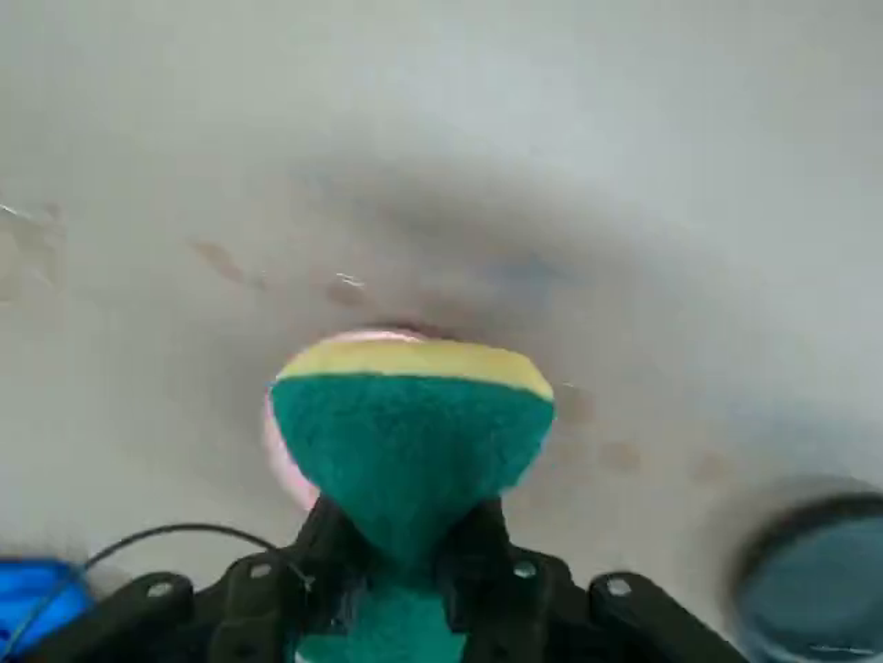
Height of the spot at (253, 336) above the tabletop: 0 inches.
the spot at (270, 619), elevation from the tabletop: 10 inches.
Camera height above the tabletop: 12 inches.
